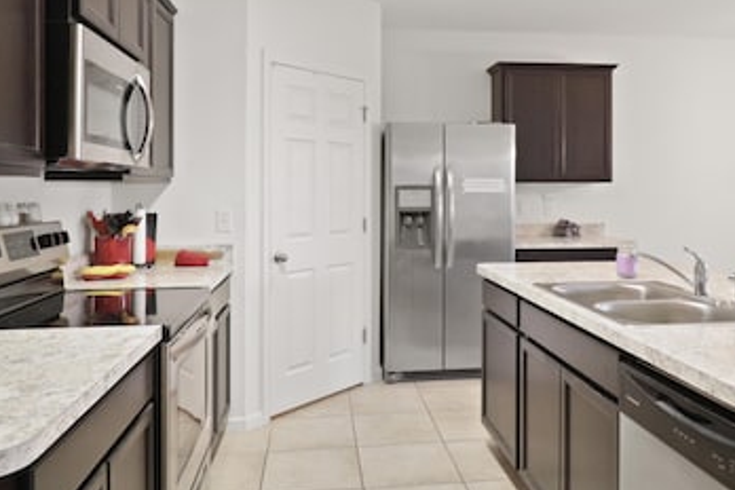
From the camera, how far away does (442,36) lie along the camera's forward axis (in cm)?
529

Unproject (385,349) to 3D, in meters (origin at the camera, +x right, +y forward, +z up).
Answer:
(0.13, 4.63, -0.71)

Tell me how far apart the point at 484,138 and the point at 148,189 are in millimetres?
2204

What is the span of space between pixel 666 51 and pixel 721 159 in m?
1.03

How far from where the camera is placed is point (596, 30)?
5331 mm

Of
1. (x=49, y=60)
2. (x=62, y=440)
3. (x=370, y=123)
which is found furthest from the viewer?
(x=370, y=123)

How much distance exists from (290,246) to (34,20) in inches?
85.4

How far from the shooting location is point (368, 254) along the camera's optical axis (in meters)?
4.49

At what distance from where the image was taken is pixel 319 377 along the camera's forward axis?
4.14 m

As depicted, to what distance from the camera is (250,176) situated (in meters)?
3.65

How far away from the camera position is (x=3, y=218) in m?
2.42

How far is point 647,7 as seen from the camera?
4635mm

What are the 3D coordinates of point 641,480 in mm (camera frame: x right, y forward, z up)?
(666, 1630, -570)

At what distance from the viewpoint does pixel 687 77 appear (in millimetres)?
5550

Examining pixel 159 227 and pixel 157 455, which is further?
pixel 159 227

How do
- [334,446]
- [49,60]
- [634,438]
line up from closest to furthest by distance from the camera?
[634,438]
[49,60]
[334,446]

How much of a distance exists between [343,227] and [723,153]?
3.51 metres

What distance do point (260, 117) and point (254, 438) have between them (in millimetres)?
1701

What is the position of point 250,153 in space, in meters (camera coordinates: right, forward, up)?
(-0.63, 3.65, 0.50)

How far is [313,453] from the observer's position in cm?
333

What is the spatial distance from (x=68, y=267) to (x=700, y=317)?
7.97 ft

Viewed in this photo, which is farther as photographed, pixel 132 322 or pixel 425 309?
pixel 425 309
